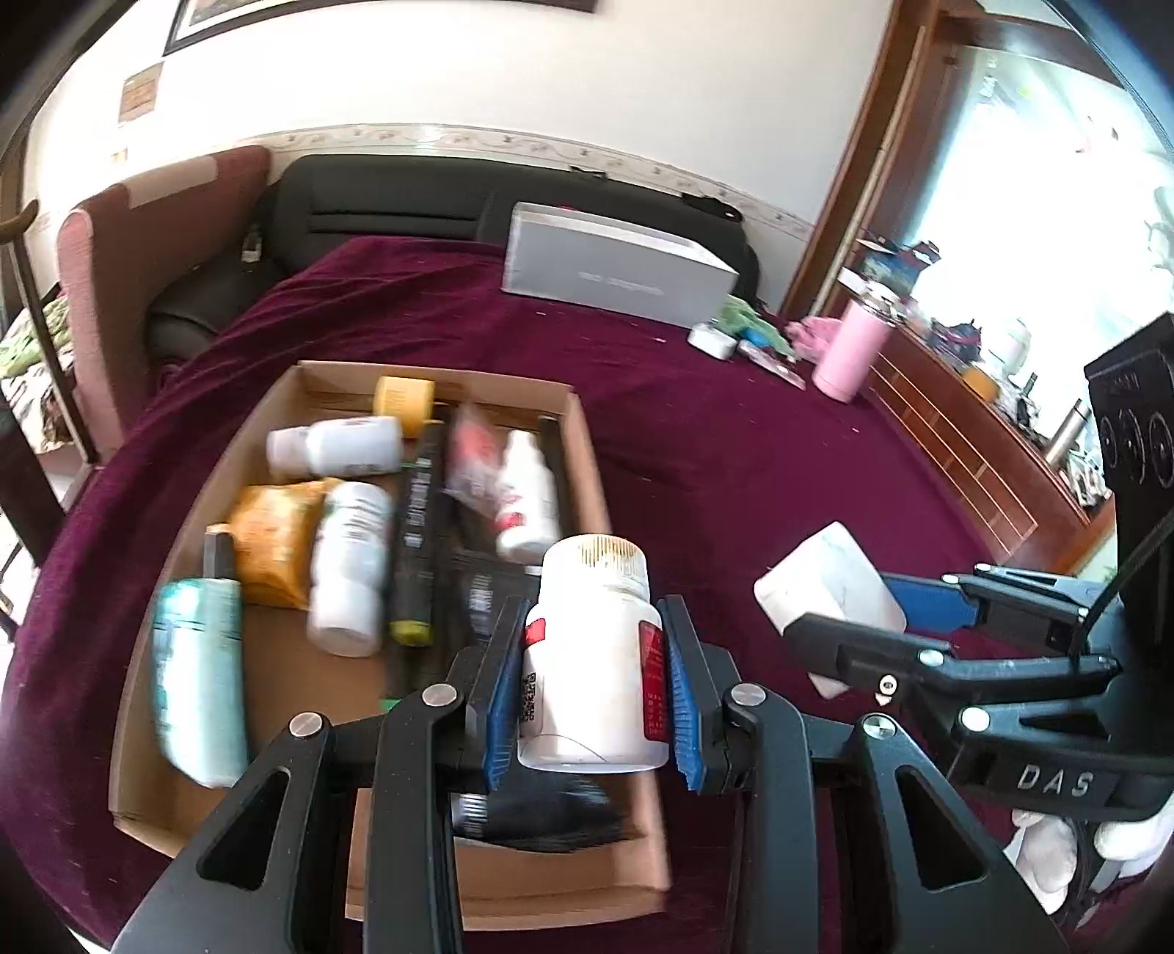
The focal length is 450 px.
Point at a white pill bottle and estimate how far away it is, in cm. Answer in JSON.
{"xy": [591, 661], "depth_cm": 9.2}
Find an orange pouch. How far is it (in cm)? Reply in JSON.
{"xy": [274, 542], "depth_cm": 16.1}
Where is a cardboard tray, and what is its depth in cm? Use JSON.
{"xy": [580, 442], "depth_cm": 26.8}
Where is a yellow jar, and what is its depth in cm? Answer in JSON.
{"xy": [405, 400], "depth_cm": 24.8}
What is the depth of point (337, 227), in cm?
110.1
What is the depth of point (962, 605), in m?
0.121
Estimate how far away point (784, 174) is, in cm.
137.6
